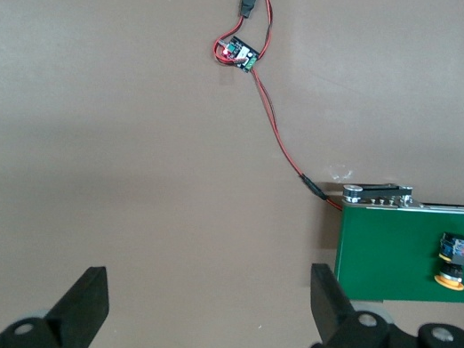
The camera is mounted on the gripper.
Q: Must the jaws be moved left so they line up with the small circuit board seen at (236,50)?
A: Nope.
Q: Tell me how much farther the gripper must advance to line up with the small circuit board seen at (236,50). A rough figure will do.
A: The small circuit board seen at (236,50) is 15 in ahead.
